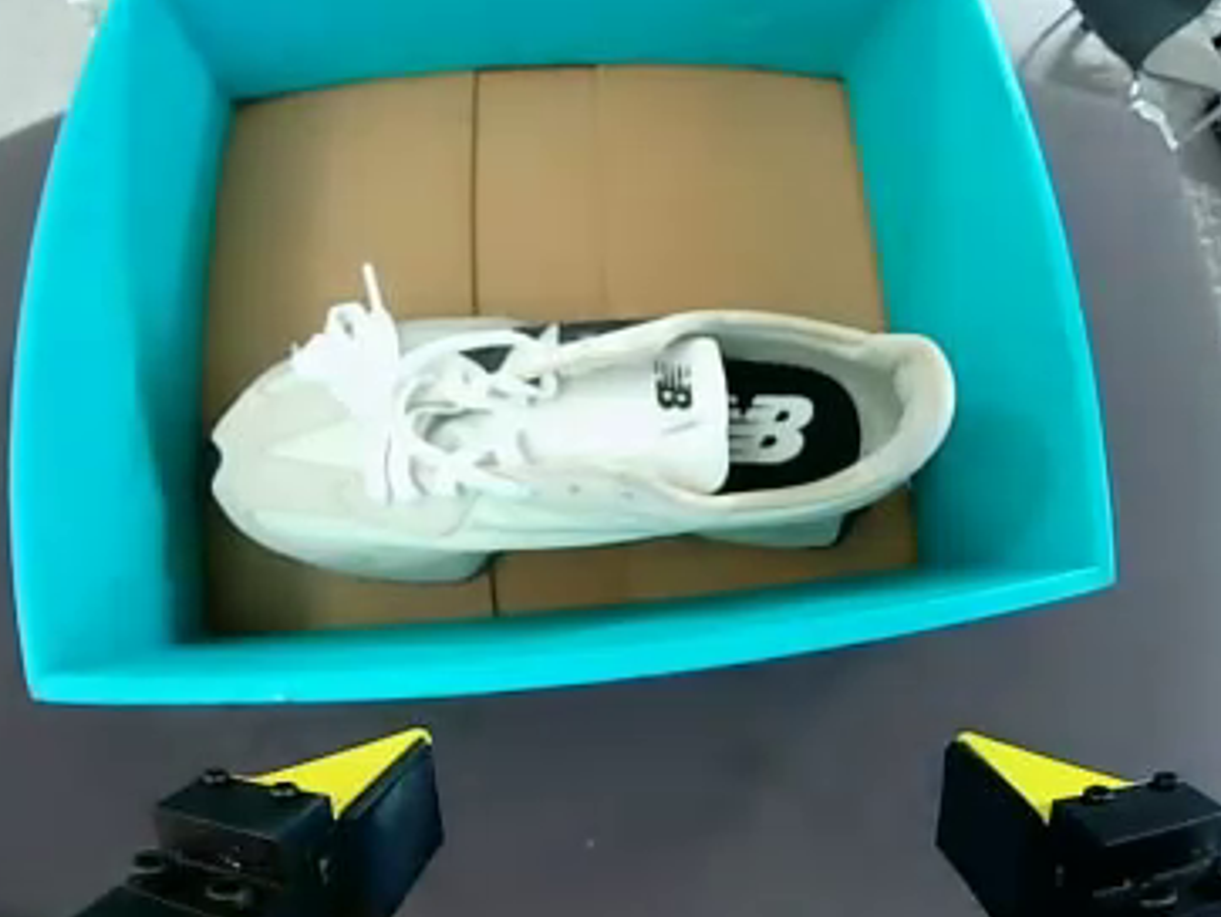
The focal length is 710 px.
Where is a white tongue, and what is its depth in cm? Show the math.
Location: (652, 416)
Edge pixels: (507, 414), (726, 414)
Apparent size = 726 - 507 = 219 px
Actual size ~ 7.2 cm
Distance = focal length * actual size / apparent size = 710 * 7.2 / 219 = 23.3 cm
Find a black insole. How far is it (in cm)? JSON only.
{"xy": [794, 419], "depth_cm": 27.5}
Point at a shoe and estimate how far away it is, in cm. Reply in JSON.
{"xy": [413, 450], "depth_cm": 22.2}
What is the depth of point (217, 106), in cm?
27.1
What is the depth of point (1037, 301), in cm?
24.4
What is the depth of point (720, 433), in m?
0.22
